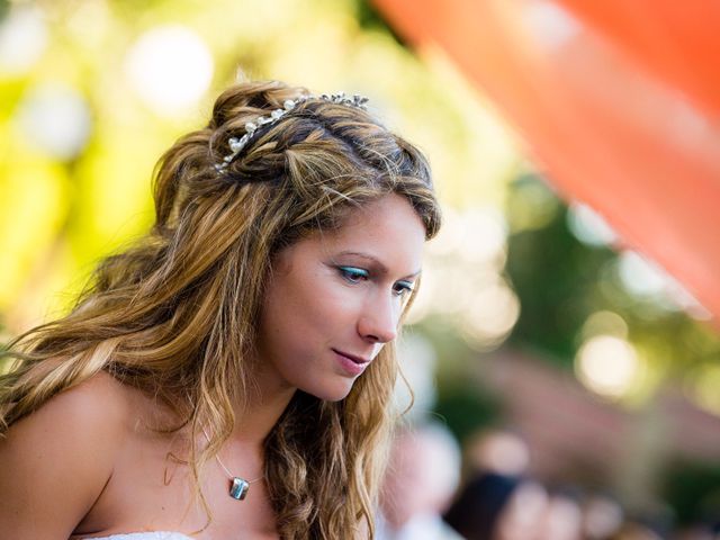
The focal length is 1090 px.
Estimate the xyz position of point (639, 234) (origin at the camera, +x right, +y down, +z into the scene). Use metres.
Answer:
(0.77, -0.10, 2.99)

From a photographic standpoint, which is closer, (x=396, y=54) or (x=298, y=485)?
(x=298, y=485)

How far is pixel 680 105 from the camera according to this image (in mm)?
2768

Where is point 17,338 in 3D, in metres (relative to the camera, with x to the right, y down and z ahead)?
(-0.81, 0.16, 2.57)

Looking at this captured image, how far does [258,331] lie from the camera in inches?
101

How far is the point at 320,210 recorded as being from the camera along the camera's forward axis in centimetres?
247

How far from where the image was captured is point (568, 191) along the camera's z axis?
326 centimetres

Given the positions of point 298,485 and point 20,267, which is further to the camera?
point 20,267

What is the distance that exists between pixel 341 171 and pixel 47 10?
28.1 ft

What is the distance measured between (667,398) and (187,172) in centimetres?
2245

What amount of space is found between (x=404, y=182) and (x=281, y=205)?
29 centimetres

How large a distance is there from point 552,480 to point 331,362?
19.6 meters

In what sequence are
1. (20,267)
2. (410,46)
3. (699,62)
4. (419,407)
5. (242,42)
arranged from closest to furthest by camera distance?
(699,62) < (410,46) < (419,407) < (20,267) < (242,42)

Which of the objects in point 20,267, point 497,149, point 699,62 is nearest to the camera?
point 699,62

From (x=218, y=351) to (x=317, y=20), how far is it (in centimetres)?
986

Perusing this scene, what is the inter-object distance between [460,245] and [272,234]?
2275cm

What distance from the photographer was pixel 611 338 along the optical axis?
28.1 metres

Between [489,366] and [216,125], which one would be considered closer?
[216,125]

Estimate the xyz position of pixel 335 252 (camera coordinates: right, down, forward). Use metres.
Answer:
(-0.05, -0.04, 2.44)

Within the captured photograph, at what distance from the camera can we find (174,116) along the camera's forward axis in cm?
1052

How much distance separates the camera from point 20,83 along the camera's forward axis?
9.62 m

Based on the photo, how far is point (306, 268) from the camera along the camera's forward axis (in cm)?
245

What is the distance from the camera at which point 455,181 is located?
13.7 meters
